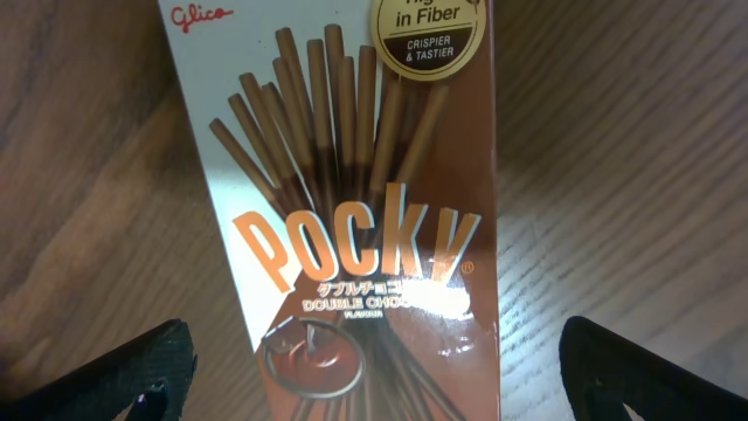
axial distance tip to the Pocky box at (x=339, y=87): 2 centimetres.
alignment offset from the tool axis to the Pocky box at (x=339, y=87): Left by 1 centimetre; up by 6 centimetres.
